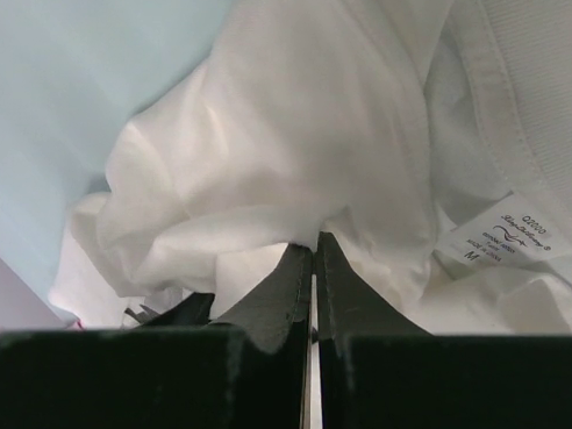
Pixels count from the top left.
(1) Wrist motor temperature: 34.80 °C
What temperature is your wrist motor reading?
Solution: My wrist motor is reading 34.80 °C.
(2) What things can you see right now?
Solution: White garment, printed tag, pale blue surface, dark gripper fingers
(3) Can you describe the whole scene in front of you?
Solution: My dark gripper fingers are at the bottom of the view, meeting at a fold of crumpled white fabric. The fabric has stitched seams and a small white tag with dark printing on the right. A smooth pale blue surface shows at the upper left.
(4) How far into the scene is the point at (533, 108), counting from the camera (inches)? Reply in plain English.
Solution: About 4 in.
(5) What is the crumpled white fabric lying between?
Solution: Your gripper's dark fingers
